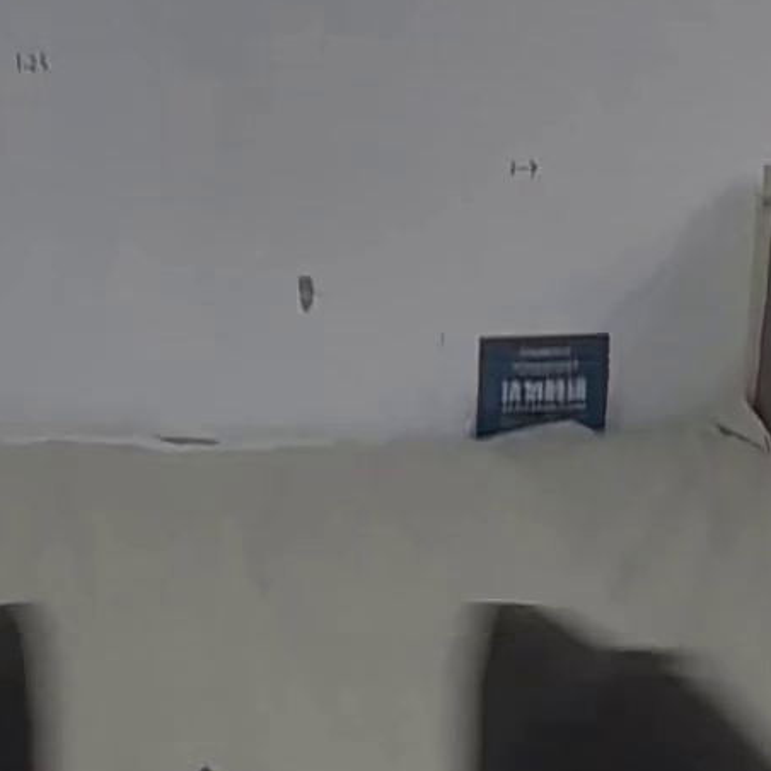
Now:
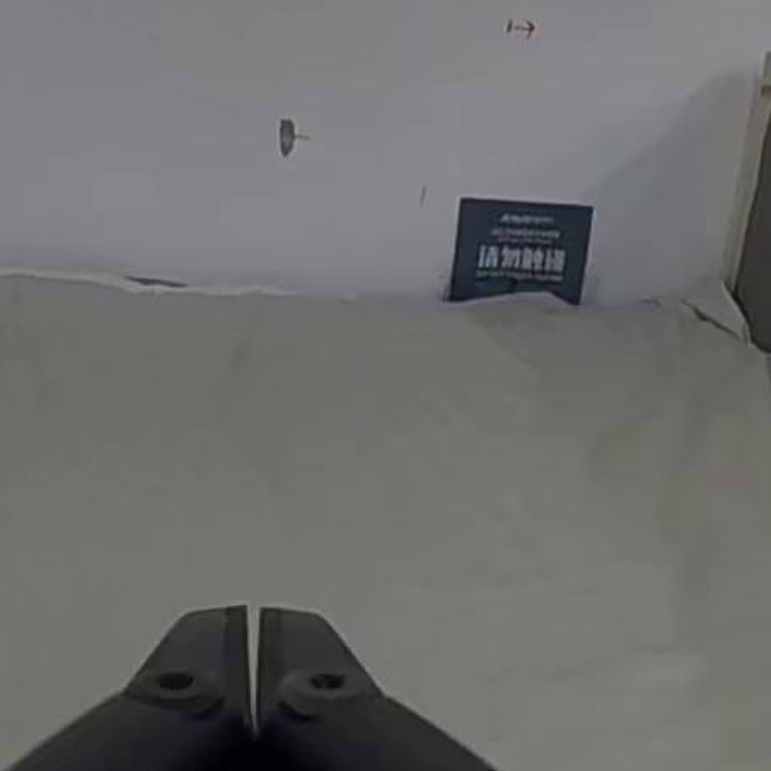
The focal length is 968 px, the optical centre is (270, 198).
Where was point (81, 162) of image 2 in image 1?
[110, 328]
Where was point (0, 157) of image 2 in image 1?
[32, 327]
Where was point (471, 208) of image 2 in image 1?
[490, 346]
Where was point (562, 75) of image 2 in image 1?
[567, 208]
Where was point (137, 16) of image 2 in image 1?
[154, 185]
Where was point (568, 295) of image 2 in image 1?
[593, 422]
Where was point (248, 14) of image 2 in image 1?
[260, 176]
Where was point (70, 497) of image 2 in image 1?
[117, 656]
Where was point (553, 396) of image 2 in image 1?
[578, 524]
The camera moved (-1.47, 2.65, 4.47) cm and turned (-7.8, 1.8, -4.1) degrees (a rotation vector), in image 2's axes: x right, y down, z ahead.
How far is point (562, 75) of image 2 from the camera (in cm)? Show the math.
Same point in image 1: (567, 208)
Lens distortion: too large to triangulate
Depth ≈ 116.1 cm
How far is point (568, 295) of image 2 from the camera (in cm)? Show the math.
Same point in image 1: (593, 422)
Lens distortion: too large to triangulate
Depth ≈ 122.9 cm
